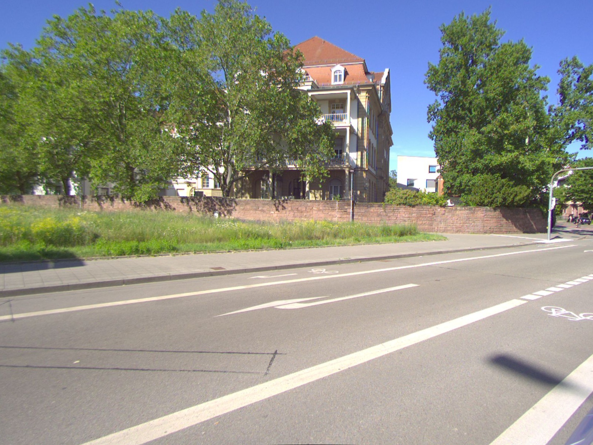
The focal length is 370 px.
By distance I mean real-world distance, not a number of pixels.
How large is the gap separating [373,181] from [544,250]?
32147mm

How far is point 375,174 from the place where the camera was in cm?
4944

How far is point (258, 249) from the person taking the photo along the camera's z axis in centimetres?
1360

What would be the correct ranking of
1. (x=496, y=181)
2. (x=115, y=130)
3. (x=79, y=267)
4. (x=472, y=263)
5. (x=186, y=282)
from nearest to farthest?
(x=186, y=282), (x=79, y=267), (x=472, y=263), (x=496, y=181), (x=115, y=130)

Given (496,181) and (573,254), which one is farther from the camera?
(496,181)

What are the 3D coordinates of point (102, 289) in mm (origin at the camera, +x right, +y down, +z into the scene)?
(-3897, 1288, 7629)

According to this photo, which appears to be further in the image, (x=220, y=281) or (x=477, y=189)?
(x=477, y=189)

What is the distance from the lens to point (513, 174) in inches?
1246

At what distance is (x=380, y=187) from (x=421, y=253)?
38.4 m

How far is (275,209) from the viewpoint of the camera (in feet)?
103

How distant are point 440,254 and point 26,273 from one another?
13.6 m

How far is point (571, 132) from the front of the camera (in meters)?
30.6

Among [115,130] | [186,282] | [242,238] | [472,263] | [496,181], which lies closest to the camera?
[186,282]

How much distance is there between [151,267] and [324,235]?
1015 centimetres

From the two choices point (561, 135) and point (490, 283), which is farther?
point (561, 135)

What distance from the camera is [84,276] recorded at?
825 cm

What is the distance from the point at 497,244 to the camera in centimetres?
1961

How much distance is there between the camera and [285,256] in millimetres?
12382

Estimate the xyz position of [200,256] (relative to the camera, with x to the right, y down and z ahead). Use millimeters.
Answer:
(-2989, 1004, 11697)

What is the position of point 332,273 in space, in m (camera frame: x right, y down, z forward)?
(0.98, 1.33, 9.89)

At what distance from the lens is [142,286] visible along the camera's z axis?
8050 millimetres

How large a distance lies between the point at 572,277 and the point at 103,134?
40.3 meters

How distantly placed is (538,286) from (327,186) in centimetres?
3560
